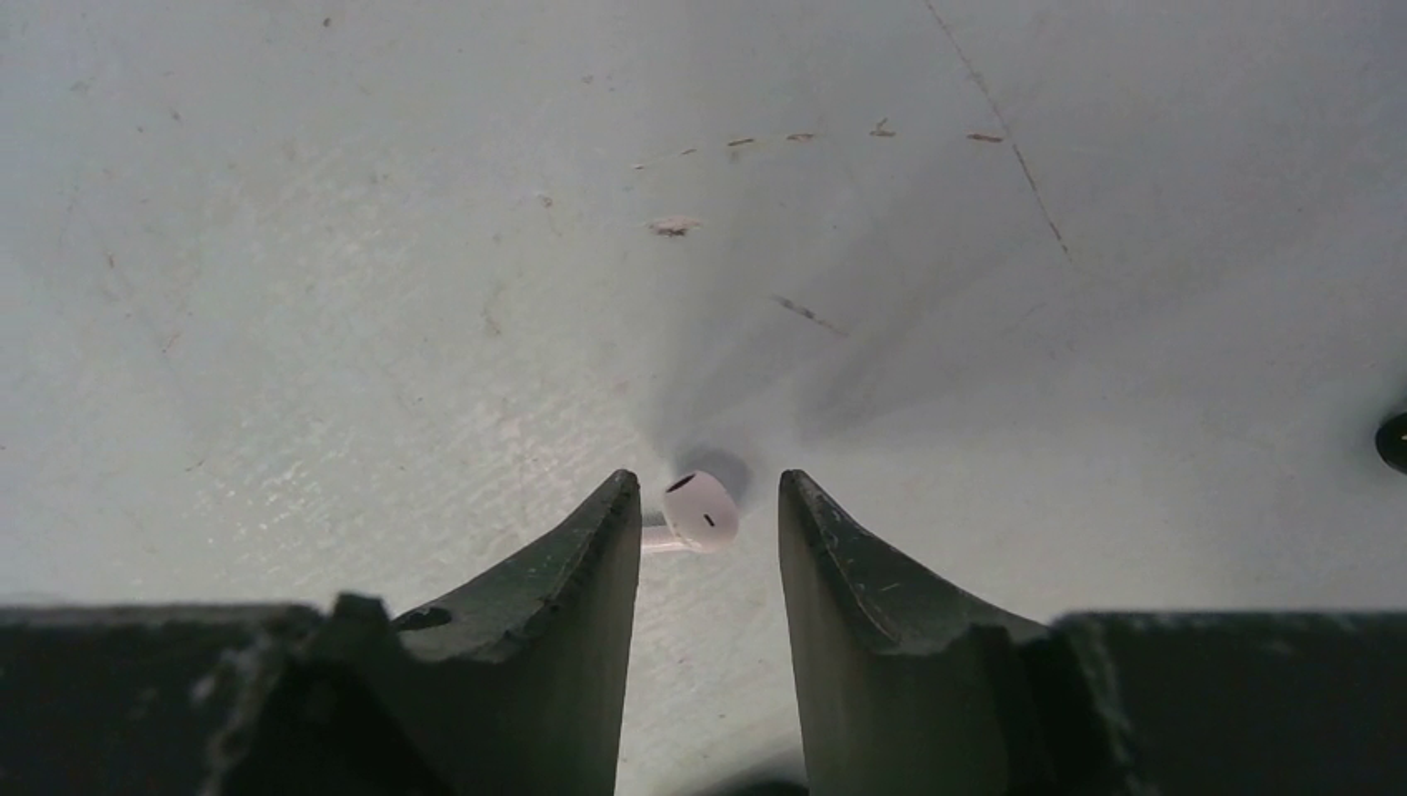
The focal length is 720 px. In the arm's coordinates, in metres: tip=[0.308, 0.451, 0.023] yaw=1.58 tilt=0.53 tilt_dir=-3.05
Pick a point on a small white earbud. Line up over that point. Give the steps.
Small white earbud: at (701, 509)
Where the gripper would land: (709, 460)
Error right in the image ≈ -0.002 m
Error up in the image ≈ -0.007 m
Image right, in the arm's axes = (cos(yaw), sin(yaw)) = (cos(1.58), sin(1.58)) = (-0.009, 1.000)
Image up, in the arm's axes = (-sin(yaw), cos(yaw)) = (-1.000, -0.009)
Move = error right * image right + error up * image up = -0.002 * (-0.009, 1.000) + (-0.007) * (-1.000, -0.009) = (0.007, -0.002) m
Goal = tip + move = (0.308, 0.451) + (0.007, -0.002) = (0.315, 0.449) m
Length of the move = sqrt(0.007^2 + (-0.002)^2) = 0.007 m
Lined up already (within 0.02 m)? 0.007 < 0.02, so yes
